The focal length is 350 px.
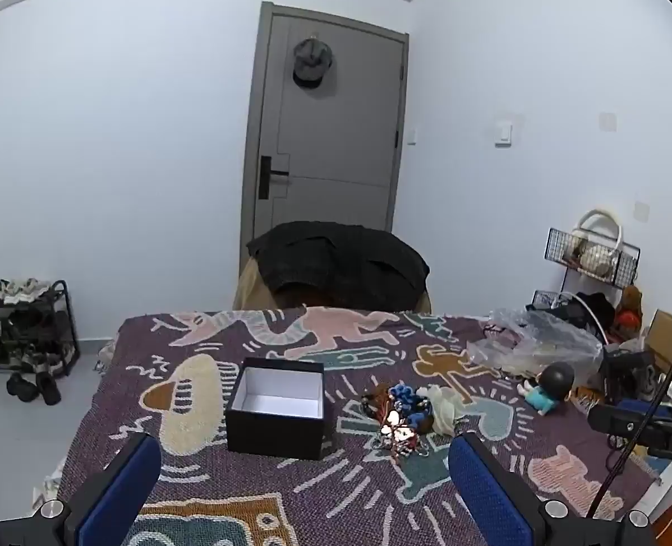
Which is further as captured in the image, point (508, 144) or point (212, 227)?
point (212, 227)

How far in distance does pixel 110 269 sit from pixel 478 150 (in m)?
1.910

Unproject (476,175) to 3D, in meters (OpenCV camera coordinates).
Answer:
(0.611, -0.441, 1.384)

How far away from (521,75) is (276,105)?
1.201 meters

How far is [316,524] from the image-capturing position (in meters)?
0.251

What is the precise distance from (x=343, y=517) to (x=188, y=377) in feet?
0.996

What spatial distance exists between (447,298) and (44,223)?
2.143 metres

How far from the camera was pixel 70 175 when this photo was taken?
1381 mm

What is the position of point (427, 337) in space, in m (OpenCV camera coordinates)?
(0.194, 0.129, 0.699)

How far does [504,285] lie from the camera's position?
4.035ft

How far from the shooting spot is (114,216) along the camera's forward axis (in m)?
1.537

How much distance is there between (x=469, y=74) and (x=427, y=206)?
2.400ft

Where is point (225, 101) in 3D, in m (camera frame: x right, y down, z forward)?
(-0.541, -0.926, 1.591)

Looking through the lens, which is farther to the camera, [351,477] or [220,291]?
[220,291]

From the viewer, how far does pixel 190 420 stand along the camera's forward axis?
0.365 metres

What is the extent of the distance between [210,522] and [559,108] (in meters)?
1.402

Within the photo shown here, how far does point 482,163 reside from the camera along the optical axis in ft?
4.393

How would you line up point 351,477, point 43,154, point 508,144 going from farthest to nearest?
point 43,154 > point 508,144 > point 351,477

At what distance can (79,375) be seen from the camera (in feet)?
4.749

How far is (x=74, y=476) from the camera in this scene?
22.3cm

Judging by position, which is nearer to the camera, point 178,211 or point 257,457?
point 257,457

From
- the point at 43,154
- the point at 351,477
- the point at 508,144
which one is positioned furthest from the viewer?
the point at 43,154

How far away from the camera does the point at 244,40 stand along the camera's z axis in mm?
1511
